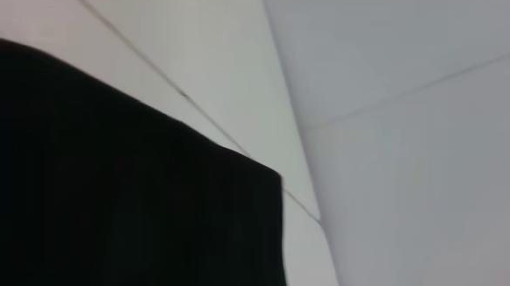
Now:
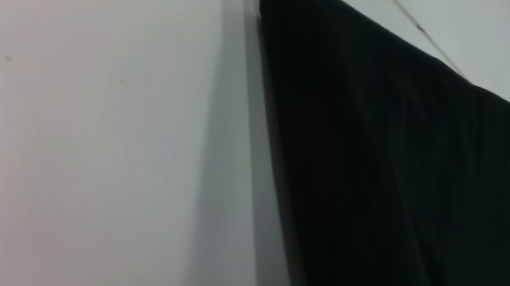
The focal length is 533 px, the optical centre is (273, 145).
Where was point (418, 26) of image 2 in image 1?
[181, 92]
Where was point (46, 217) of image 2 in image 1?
out of view
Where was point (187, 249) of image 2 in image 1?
out of view
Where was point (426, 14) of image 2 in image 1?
[191, 82]
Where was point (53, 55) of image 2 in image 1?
out of view
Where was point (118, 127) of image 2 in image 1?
out of view
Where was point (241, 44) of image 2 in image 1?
out of view
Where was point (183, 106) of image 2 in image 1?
out of view
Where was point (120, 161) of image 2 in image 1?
out of view
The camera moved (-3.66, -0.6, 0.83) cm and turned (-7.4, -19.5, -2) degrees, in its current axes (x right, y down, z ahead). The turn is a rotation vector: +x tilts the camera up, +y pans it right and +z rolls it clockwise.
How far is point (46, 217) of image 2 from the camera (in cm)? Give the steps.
Same point in image 1: out of view, so can't triangulate
Depth by eye ≈ 13.5 cm
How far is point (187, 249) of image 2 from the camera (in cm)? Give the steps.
Same point in image 1: out of view, so can't triangulate
Depth by eye ≈ 17.0 cm
